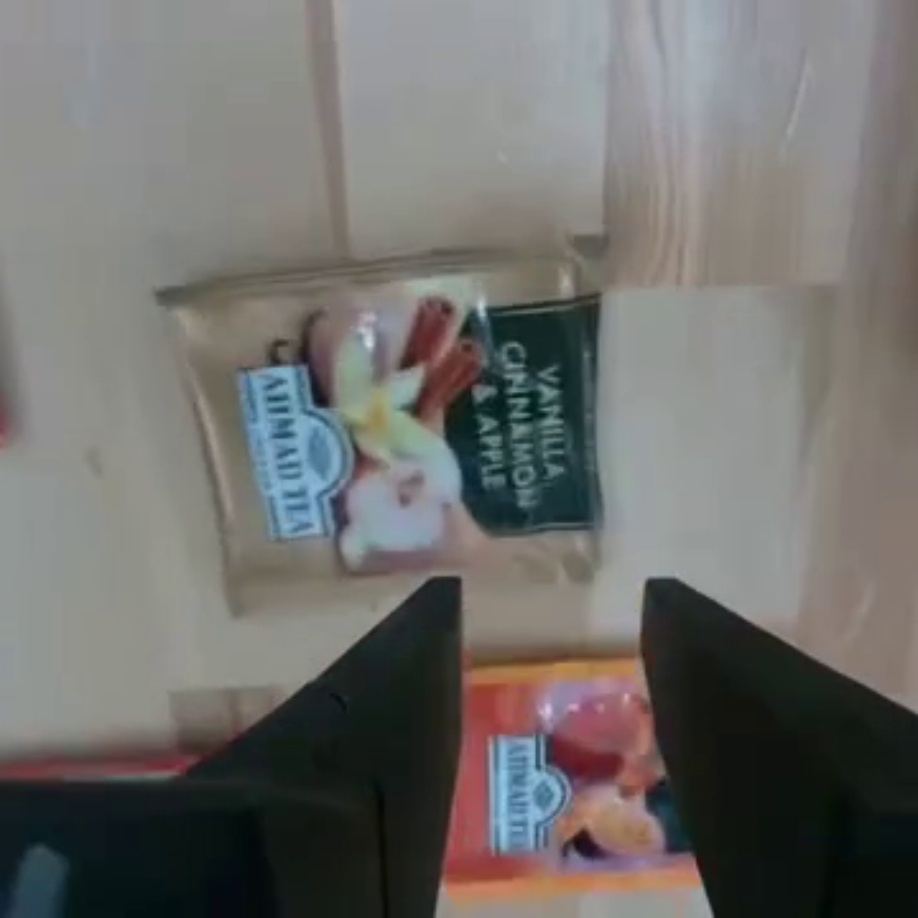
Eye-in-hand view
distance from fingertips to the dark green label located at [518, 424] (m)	0.048
